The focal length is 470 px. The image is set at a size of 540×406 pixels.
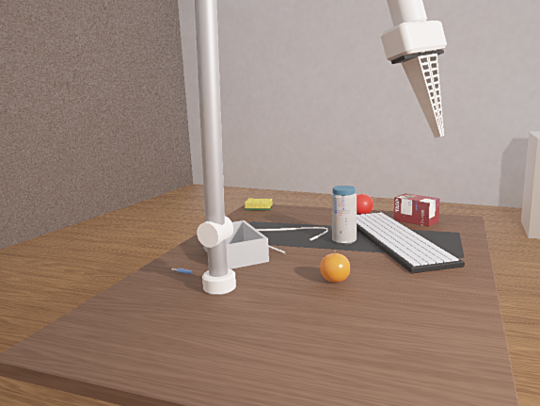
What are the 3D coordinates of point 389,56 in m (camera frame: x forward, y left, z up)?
(0.684, -0.175, 0.214)

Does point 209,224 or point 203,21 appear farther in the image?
point 209,224

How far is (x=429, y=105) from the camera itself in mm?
706

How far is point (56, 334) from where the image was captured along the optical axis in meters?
0.843

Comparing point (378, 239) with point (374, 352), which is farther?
point (378, 239)

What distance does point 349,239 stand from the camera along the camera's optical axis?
1225mm

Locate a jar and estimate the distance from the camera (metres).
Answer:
(343, 214), 1.207 metres

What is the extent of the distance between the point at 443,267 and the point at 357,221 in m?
0.361

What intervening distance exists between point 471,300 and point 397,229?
1.331 feet

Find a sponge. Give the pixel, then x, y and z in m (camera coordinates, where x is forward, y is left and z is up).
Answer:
(258, 204), at (1.597, 0.040, -0.007)

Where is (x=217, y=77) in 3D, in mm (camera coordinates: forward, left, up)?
(880, 98, 235)

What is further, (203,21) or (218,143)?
(218,143)

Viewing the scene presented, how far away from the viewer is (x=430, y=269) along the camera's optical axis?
40.80 inches

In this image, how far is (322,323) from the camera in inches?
33.00

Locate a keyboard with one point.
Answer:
[405,244]

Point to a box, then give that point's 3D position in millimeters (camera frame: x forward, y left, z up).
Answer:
[417,209], at (1360, -429, -19)

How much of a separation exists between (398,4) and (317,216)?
88.4cm

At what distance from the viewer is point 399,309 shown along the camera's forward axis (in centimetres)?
87.6

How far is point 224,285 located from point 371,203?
2.190 ft

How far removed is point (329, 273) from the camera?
980 mm

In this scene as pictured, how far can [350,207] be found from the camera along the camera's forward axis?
120.5 cm
